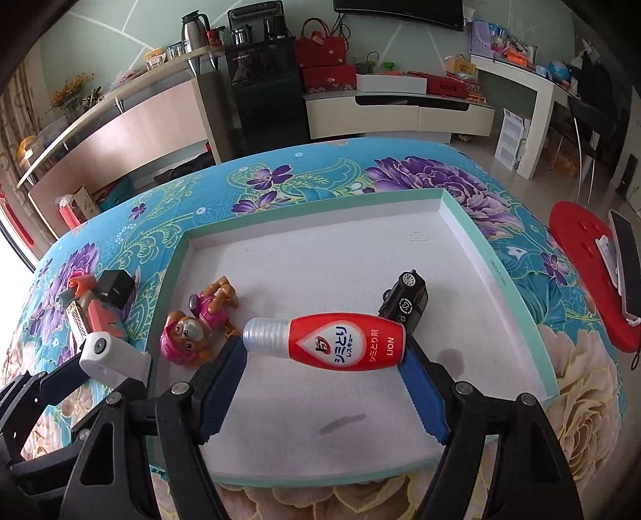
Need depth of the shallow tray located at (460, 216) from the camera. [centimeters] 21.0 cm
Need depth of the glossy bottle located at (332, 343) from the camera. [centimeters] 10.2 cm
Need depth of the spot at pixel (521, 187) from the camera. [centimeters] 103.0 cm
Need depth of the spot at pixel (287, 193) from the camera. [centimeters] 30.1 cm
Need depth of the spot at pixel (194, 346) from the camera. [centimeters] 15.6 cm
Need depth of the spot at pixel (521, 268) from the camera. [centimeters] 18.6 cm
